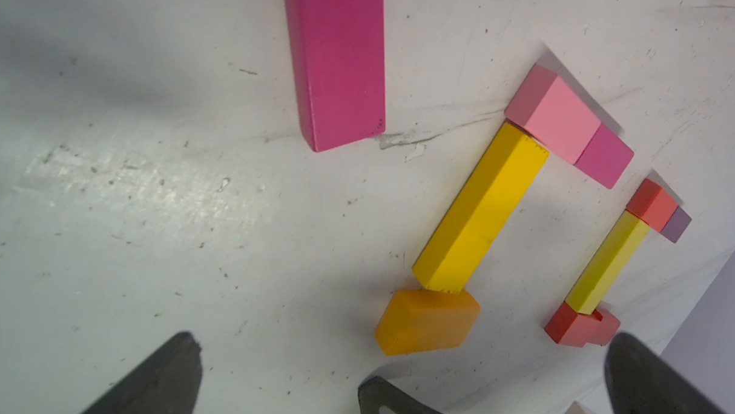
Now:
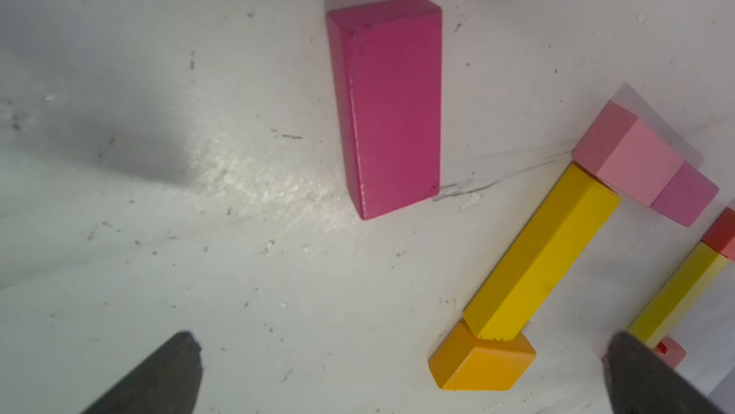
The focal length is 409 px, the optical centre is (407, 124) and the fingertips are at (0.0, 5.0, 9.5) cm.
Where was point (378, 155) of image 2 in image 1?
[328, 91]
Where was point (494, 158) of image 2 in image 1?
[435, 110]
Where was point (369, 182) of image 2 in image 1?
[319, 115]
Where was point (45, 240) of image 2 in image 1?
[0, 160]
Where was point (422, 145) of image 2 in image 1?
[368, 81]
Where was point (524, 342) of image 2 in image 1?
[468, 297]
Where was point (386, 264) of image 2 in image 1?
[338, 212]
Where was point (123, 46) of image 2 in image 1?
out of view
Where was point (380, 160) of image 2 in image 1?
[330, 96]
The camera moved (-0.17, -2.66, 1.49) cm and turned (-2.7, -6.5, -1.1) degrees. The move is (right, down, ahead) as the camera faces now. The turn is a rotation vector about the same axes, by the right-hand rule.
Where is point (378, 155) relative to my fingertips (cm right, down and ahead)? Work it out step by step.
Match in image 1: (328, 91)
Lens distortion: small
Corrected for the turn = (328, 91) rotated by (2.7, 6.5, 1.1) degrees = (376, 71)
Disparity in y = 71 - 155 = -84 px
Pixels from centre = 71 - 124 = -53 px
Depth = (focal length · move down - pixels from centre · move ahead) / disparity = (409 · (-2.66) - (-53) · 1.49) / (-84) = (-1087.94 - (-78.97)) / (-84) = -1008.97 / (-84) = 12.0 cm
Right of the camera = (x - centre x) · depth / focal length = (378 - 407) · 12.0 / 409 = -0.9 cm
Down from the camera = (y - centre y) · depth / focal length = (155 - 124) · 12.0 / 409 = 0.9 cm
Offset = (right, down, depth) - fingertips = (-0.9, 0.9, 12.0) - (0.0, 5.0, 9.5) = (-0.9, -4.1, 2.5) cm
Is that point where the fingertips would close? no
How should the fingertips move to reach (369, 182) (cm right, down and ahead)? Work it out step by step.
Match in image 1: (319, 115)
Lens distortion: small
Corrected for the turn = (319, 115) rotated by (2.7, 6.5, 1.1) degrees = (367, 95)
Disparity in y = 95 - 182 = -87 px
Pixels from centre = 95 - 124 = -29 px
Depth = (focal length · move down - pixels from centre · move ahead) / disparity = (409 · (-2.66) - (-29) · 1.49) / (-87) = (-1087.94 - (-43.21)) / (-87) = -1044.73 / (-87) = 12.0 cm
Right of the camera = (x - centre x) · depth / focal length = (369 - 407) · 12.0 / 409 = -1.1 cm
Down from the camera = (y - centre y) · depth / focal length = (182 - 124) · 12.0 / 409 = 1.7 cm
Offset = (right, down, depth) - fingertips = (-1.1, 1.7, 12.0) - (0.0, 5.0, 9.5) = (-1.1, -3.3, 2.5) cm
Is that point where the fingertips would close? no
